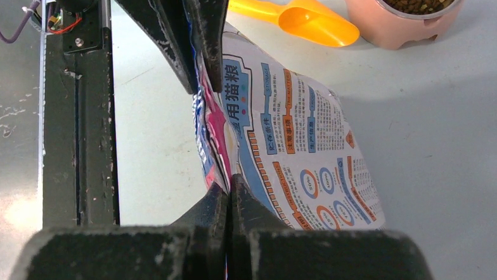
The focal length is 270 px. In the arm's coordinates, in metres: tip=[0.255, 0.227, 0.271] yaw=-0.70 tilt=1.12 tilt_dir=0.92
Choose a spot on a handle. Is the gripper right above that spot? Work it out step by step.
Handle: pixel (262, 10)
Going straight down, the gripper lands at: (229, 179)
Error right in the image ~ 0.030 m
Error up in the image ~ 0.288 m
Image right, in the arm's axes = (cos(yaw), sin(yaw)) = (cos(-0.70), sin(-0.70)) = (0.765, -0.644)
Image up, in the arm's axes = (-sin(yaw), cos(yaw)) = (0.644, 0.765)
Move = error right * image right + error up * image up = 0.030 * (0.765, -0.644) + 0.288 * (0.644, 0.765) = (0.208, 0.201) m
Target = tip + move = (0.255, 0.227) + (0.208, 0.201) = (0.463, 0.428) m
Length of the move = sqrt(0.208**2 + 0.201**2) = 0.289 m
Lined up (within 0.02 m)? 0.289 >= 0.02, so no
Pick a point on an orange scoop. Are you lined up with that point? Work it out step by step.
Orange scoop: pixel (305, 19)
Going straight down, the gripper lands at: (229, 179)
Error right in the image ~ 0.094 m
Error up in the image ~ 0.267 m
Image right, in the arm's axes = (cos(yaw), sin(yaw)) = (cos(-0.70), sin(-0.70)) = (0.765, -0.644)
Image up, in the arm's axes = (-sin(yaw), cos(yaw)) = (0.644, 0.765)
Move = error right * image right + error up * image up = 0.094 * (0.765, -0.644) + 0.267 * (0.644, 0.765) = (0.244, 0.144) m
Target = tip + move = (0.255, 0.227) + (0.244, 0.144) = (0.499, 0.371) m
Length of the move = sqrt(0.244**2 + 0.144**2) = 0.283 m
Lined up (within 0.02 m)? 0.283 >= 0.02, so no
